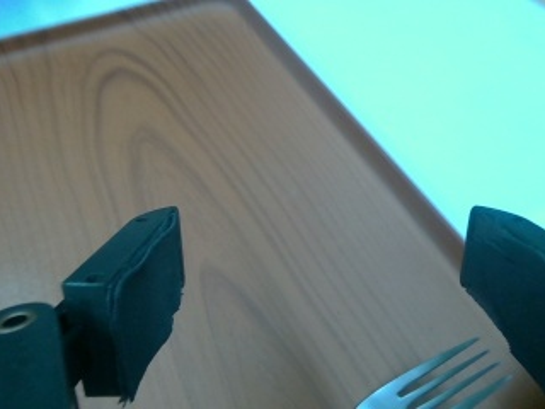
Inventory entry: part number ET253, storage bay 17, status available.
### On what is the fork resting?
The fork is resting on the brown tray with a wood-grain pattern.

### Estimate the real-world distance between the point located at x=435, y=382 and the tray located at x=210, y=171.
15.8 centimetres

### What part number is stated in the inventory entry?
The stated part number is ET253.

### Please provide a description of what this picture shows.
The picture is a close view, between two dark gripper fingers, of a brown wood-grain surface with a raised rim, a metal utensil with several prongs partly in view, and a bright, pale area beyond the rim.

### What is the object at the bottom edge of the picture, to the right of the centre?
It is a metal fork, of which only the front part is visible.

